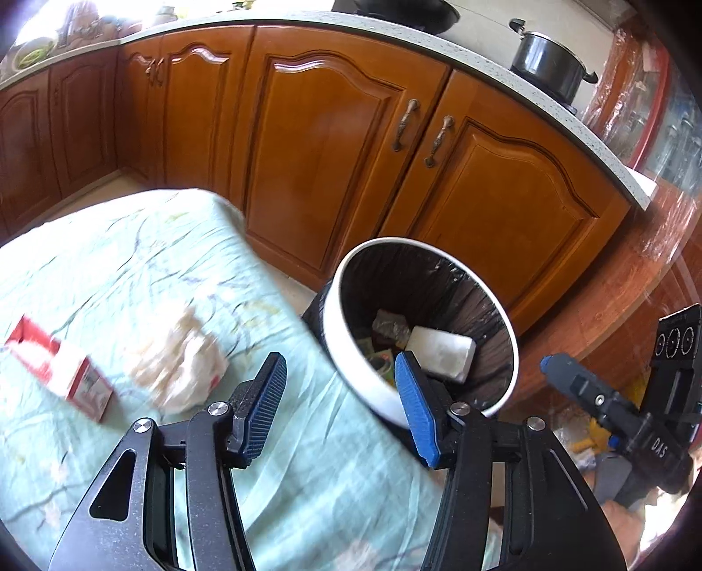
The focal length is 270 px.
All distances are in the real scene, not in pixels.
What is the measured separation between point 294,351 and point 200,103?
2.592ft

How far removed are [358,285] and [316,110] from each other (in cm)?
43.2

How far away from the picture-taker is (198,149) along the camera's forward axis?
0.685 meters

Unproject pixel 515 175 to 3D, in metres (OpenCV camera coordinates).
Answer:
(0.332, -0.212, 0.394)

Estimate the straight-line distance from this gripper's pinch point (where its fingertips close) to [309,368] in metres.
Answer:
0.066

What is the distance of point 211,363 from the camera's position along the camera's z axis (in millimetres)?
142

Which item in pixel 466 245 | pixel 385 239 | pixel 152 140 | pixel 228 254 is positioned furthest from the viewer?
pixel 152 140

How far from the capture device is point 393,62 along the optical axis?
0.360m

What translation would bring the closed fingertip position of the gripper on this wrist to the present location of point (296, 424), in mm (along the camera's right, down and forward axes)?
(-27, 55, 31)

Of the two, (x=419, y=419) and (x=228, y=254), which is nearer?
(x=419, y=419)

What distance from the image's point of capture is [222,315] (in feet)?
0.652

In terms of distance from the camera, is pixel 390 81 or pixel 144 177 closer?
pixel 390 81

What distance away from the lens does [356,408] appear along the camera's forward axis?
0.178 m

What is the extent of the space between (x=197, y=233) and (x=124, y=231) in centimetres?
9.1

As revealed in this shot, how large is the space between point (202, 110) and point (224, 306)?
2.379 feet

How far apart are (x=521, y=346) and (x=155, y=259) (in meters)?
0.856

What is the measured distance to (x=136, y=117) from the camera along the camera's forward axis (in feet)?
2.334

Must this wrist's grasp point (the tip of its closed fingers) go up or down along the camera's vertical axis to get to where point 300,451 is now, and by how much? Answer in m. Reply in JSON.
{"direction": "down", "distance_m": 0.069}

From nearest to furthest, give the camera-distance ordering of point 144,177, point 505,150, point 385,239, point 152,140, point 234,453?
1. point 234,453
2. point 385,239
3. point 505,150
4. point 152,140
5. point 144,177

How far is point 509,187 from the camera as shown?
1.359 feet

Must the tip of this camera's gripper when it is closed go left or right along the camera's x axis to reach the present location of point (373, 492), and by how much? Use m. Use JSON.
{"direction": "right", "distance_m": 0.023}

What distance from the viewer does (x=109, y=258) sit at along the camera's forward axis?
19.6 cm

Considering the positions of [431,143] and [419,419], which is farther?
[431,143]

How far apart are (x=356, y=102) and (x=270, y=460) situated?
1.861 feet

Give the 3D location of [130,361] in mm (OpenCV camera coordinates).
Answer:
(-124, 43, 122)

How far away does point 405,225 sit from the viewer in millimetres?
568

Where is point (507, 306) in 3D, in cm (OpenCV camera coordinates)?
(40.6, 4.3, 55.8)
